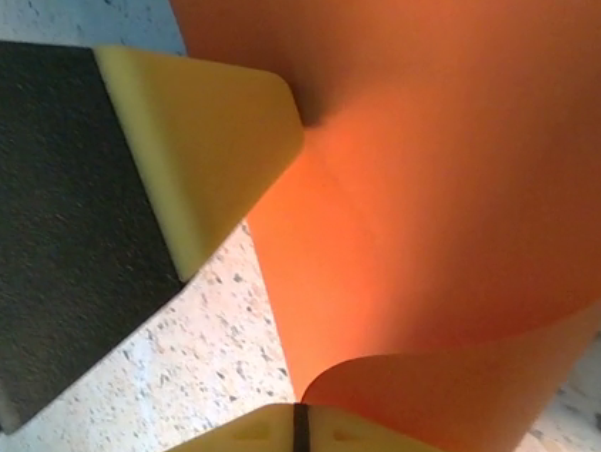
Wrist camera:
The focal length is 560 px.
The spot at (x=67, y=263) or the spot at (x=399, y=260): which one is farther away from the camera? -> the spot at (x=399, y=260)
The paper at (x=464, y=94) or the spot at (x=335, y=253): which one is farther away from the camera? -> the spot at (x=335, y=253)
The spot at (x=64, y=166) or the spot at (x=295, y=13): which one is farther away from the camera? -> the spot at (x=295, y=13)
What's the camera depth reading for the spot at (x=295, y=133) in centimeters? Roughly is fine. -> approximately 11 cm
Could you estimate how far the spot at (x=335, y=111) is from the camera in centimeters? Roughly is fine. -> approximately 11 cm
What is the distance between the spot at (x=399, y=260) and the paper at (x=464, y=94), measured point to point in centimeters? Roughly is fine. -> approximately 3 cm
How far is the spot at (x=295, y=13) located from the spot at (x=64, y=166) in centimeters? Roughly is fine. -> approximately 6 cm
